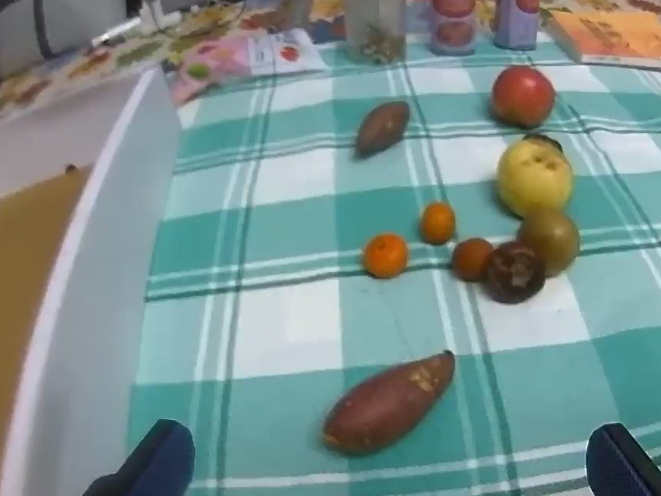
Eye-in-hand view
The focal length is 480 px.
Measured across, the small sweet potato at (382, 407) comes to 0.04 metres.
The red apple at (524, 96) sits 0.44 metres from the camera.
The vector from the small sweet potato at (382, 407) to the red apple at (524, 96) has a length of 0.35 metres.
